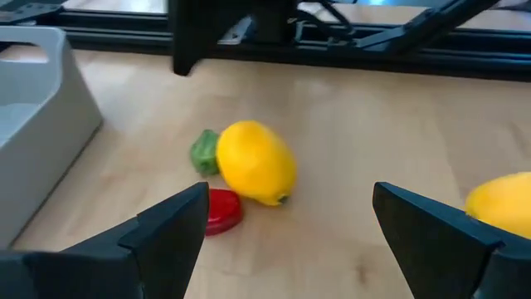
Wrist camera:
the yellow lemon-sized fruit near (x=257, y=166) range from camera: 0.17 meters.
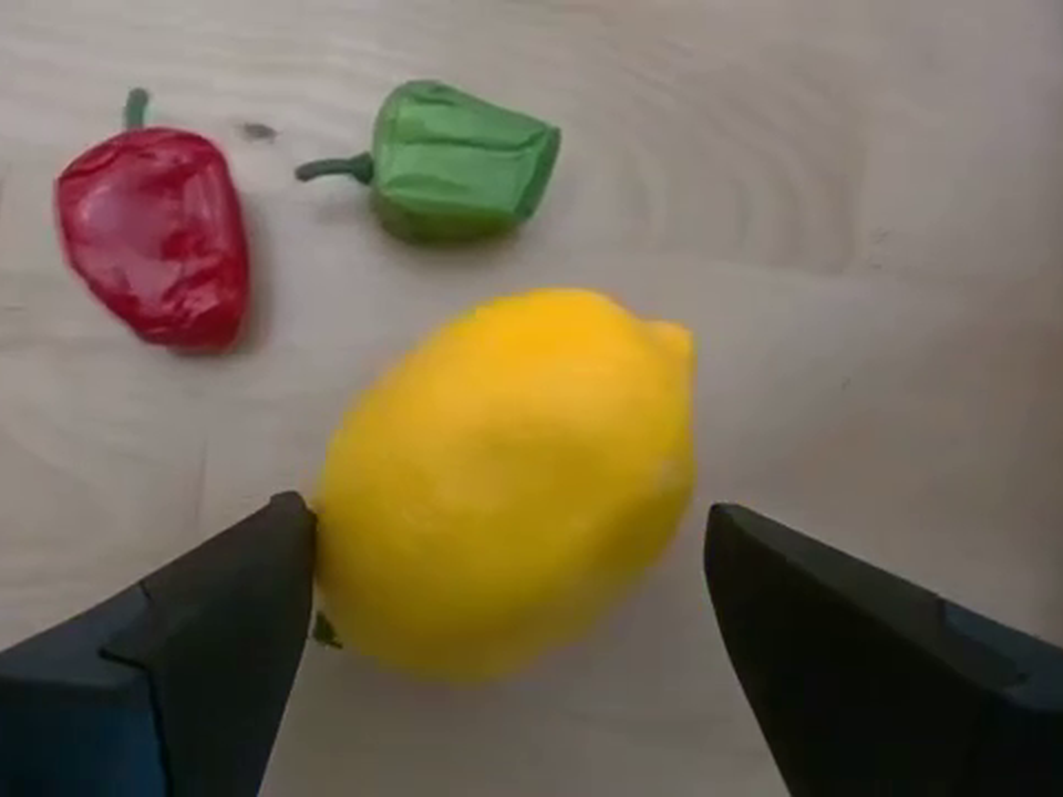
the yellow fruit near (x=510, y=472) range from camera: 0.10 meters.
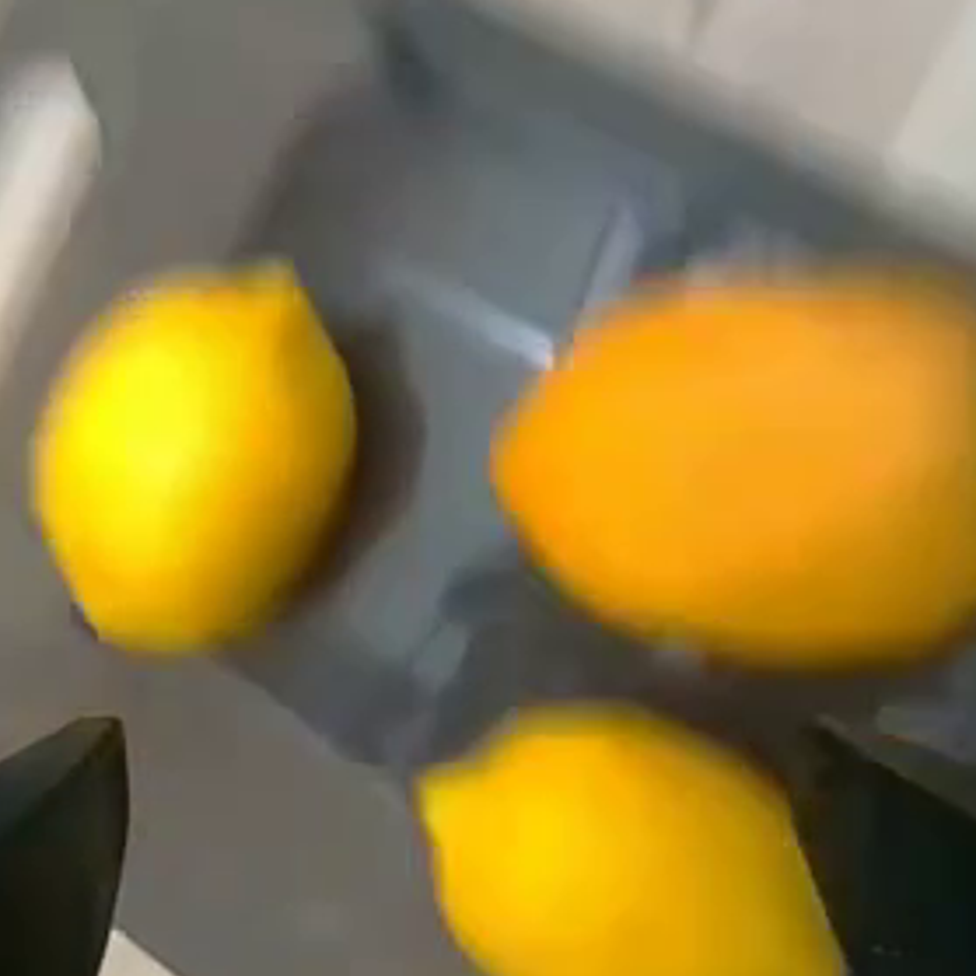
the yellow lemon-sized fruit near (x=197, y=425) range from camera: 0.18 meters.
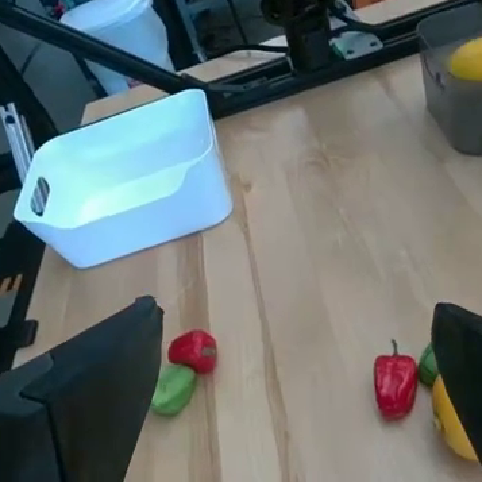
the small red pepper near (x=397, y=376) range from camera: 0.26 meters.
